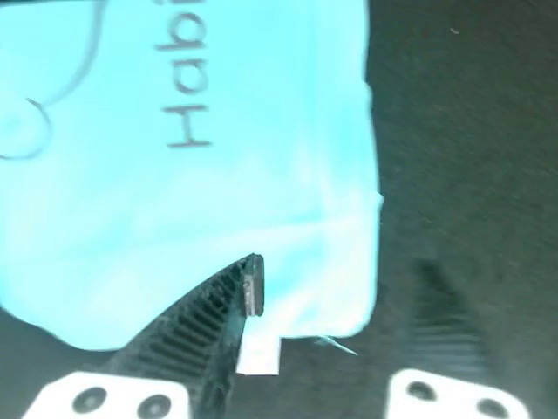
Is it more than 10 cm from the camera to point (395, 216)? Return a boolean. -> true
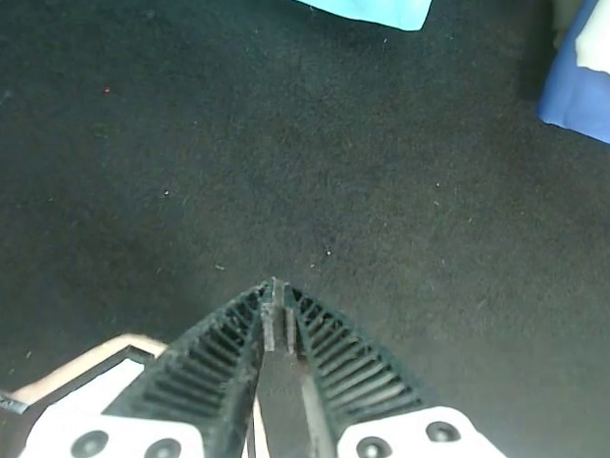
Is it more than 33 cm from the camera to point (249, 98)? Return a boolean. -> false
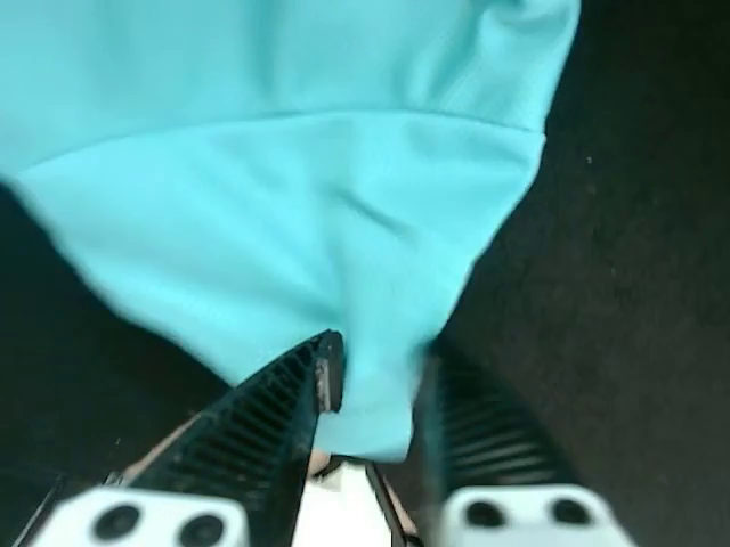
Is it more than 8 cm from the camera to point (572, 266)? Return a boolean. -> true
